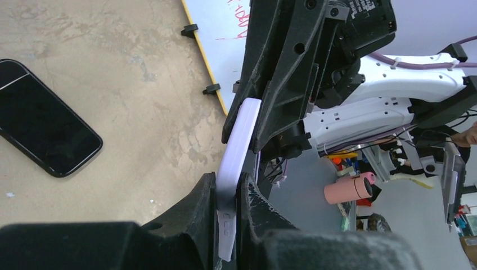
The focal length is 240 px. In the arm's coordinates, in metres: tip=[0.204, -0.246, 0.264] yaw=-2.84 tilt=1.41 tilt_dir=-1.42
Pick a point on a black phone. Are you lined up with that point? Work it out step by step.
Black phone: pixel (42, 126)
Where the gripper would land if lowered vertically: (96, 227)
Gap right in the image ≈ -0.096 m
Gap up in the image ≈ 0.105 m
Image right, in the arm's axes = (cos(yaw), sin(yaw)) = (cos(-2.84), sin(-2.84)) = (-0.955, -0.297)
Image up, in the arm's axes = (-sin(yaw), cos(yaw)) = (0.297, -0.955)
Move = gap right · image right + gap up · image up = -0.096 · (-0.955, -0.297) + 0.105 · (0.297, -0.955) = (0.123, -0.072) m
Target = tip + move = (0.204, -0.246) + (0.123, -0.072) = (0.327, -0.318) m
Length of the move = √(0.123² + (-0.072)²) = 0.143 m
Lined up (within 0.02 m)? 0.143 ≥ 0.02, so no
